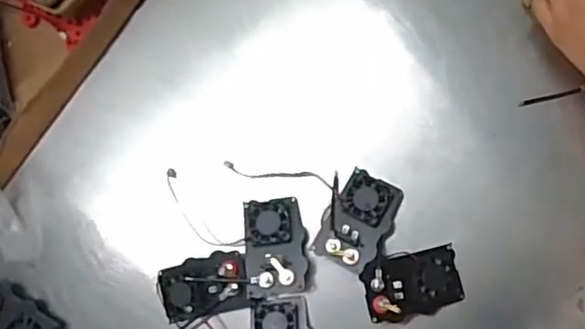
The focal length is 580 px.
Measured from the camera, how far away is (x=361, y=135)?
564 millimetres

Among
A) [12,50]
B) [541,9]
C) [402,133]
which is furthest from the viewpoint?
[12,50]

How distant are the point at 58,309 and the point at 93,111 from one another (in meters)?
0.199

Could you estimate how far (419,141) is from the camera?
0.555 m

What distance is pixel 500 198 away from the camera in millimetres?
540

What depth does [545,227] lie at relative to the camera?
53.0cm

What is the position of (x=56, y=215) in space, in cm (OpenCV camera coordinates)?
(-23.3, 5.0, 61.0)

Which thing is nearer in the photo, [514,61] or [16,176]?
[514,61]

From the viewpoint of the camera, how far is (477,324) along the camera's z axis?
0.531 metres

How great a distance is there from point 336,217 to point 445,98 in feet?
0.510

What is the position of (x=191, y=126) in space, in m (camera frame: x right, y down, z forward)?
(-0.098, -0.038, 0.589)

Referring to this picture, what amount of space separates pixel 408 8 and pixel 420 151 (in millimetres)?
143

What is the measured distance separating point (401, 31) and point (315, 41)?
3.39 inches

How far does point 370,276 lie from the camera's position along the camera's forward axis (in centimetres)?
52.9

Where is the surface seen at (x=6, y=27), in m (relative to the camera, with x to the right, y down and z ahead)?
(-0.288, -0.140, 0.623)

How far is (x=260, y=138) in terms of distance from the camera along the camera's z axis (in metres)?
0.582

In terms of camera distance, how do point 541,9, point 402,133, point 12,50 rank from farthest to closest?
point 12,50 > point 402,133 > point 541,9

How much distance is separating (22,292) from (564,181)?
1.755 feet

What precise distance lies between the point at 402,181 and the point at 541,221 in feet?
0.449

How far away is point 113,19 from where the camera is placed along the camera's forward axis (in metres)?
0.598

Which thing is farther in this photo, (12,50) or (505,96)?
(12,50)

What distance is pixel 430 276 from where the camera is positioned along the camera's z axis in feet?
1.724

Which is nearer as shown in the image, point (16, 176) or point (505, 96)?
point (505, 96)
